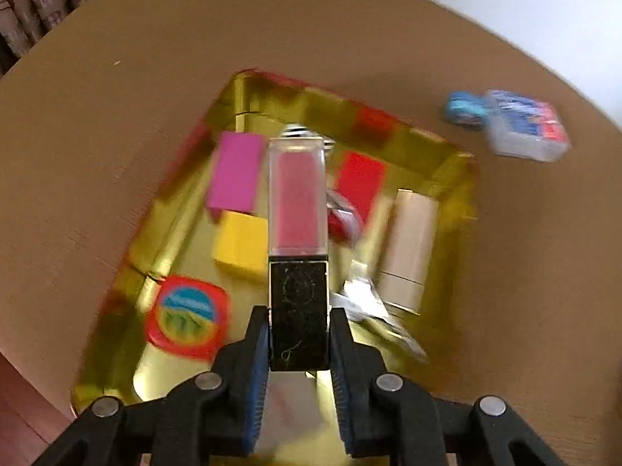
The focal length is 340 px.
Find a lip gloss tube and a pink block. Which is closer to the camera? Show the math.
Lip gloss tube: at (296, 197), depth: about 11.4 cm
Pink block: at (235, 172), depth: about 21.1 cm
Comparison: 11.4 < 21.1
Answer: lip gloss tube
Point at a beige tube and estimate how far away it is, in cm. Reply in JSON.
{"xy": [409, 250], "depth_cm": 20.8}
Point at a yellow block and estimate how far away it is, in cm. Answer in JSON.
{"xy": [241, 250], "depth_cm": 18.3}
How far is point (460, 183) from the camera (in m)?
0.21
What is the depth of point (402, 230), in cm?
21.2
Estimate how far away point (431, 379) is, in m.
0.19
